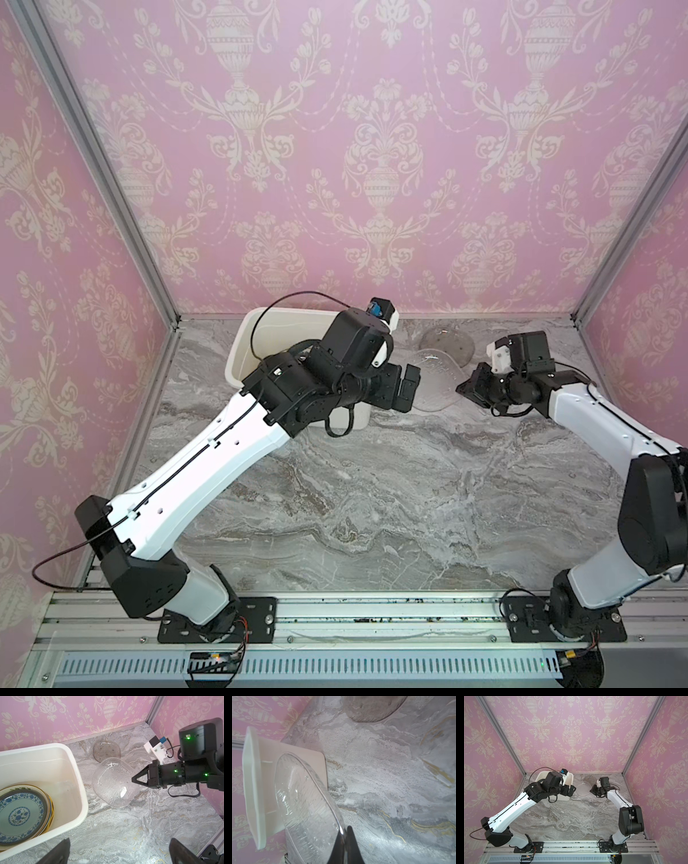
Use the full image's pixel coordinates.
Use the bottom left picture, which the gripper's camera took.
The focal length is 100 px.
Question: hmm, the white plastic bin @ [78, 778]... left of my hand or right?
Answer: left

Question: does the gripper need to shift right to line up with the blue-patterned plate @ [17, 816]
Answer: no

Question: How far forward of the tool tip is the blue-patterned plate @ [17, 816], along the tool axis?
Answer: approximately 18.5 centimetres

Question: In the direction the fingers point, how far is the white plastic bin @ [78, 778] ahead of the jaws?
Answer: approximately 19.0 centimetres

